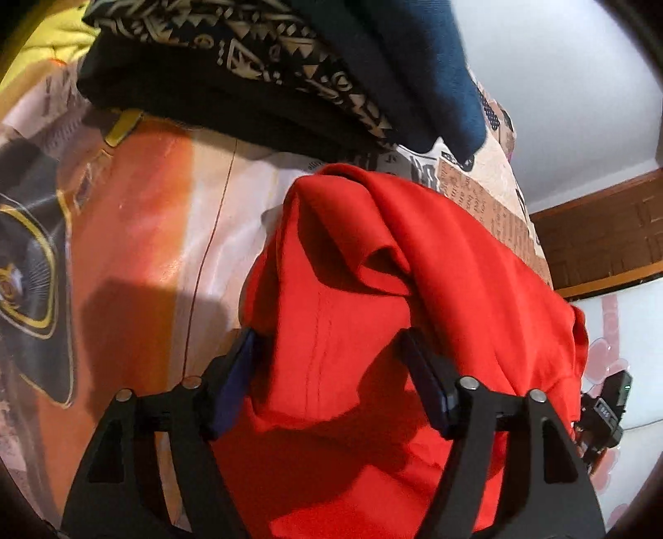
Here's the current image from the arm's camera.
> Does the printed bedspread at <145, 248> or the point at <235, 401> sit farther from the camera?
the printed bedspread at <145, 248>
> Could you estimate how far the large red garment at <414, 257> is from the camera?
11.2 centimeters
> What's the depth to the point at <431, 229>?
11.8 centimeters
